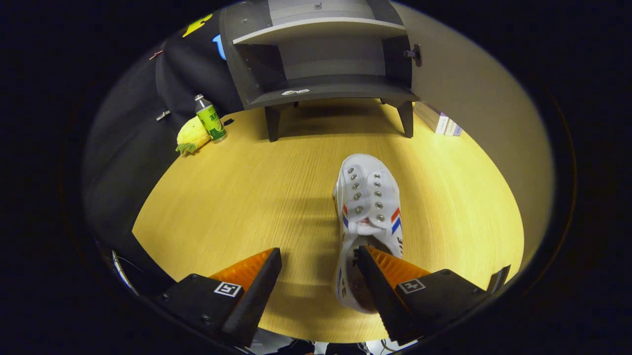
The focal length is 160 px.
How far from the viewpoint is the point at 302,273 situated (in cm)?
18.3

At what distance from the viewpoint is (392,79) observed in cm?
32.8

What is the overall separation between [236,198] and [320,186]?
0.536 ft

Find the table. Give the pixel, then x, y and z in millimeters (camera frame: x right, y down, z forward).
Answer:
(237, 197), at (-157, 30, 282)

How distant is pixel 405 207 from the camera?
223 mm

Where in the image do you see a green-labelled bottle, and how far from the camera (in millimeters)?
(209, 117), 371 millimeters

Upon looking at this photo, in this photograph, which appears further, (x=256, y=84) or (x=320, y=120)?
(x=320, y=120)

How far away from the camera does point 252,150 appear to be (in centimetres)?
37.4

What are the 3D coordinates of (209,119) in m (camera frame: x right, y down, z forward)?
(-0.339, -0.229, 0.374)

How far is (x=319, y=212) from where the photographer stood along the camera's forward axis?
0.792ft

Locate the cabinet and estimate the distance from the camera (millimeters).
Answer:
(321, 64), 407 millimeters

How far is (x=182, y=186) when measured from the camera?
1.090 feet

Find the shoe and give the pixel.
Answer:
[368, 212]

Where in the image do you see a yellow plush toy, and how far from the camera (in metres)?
(192,136), 0.403 metres

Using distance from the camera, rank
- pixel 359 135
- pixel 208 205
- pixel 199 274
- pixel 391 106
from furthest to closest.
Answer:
pixel 391 106 → pixel 359 135 → pixel 208 205 → pixel 199 274

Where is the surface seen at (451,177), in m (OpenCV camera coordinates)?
(0.258, -0.014, 0.241)

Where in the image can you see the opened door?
(474,98)

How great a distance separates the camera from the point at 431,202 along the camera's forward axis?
21.9 centimetres

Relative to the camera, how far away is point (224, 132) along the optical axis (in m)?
0.451

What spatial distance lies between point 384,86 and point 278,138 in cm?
29.3

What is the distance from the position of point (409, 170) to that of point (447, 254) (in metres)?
0.184

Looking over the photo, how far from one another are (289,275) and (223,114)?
0.816 meters

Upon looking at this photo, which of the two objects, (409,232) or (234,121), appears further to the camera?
(234,121)
